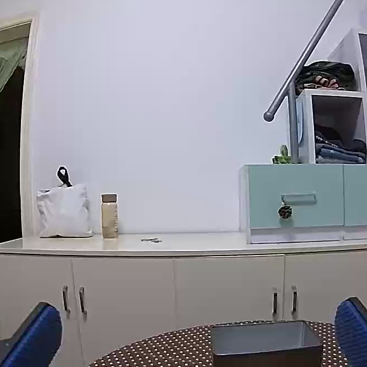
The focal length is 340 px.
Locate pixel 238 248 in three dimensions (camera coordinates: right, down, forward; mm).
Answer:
(187, 220, 1137)

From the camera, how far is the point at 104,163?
1.642 metres

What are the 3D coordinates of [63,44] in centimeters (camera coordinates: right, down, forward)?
(-66.6, -77.3, 171.2)

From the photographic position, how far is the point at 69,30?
5.628ft

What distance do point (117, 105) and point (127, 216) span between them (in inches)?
21.70

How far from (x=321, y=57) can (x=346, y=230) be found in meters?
0.911

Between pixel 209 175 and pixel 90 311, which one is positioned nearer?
pixel 90 311

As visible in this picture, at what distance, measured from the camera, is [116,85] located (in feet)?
5.448

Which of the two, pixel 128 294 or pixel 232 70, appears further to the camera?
pixel 232 70

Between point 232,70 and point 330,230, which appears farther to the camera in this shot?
point 232,70

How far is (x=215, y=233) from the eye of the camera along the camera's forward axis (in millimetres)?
1558

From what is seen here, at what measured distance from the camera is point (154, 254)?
3.747ft

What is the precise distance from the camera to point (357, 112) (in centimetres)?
126.4

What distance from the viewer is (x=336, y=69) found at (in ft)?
4.061

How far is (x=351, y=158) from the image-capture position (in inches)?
47.47

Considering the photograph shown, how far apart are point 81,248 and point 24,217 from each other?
650 mm

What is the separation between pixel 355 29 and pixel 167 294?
130.4 cm
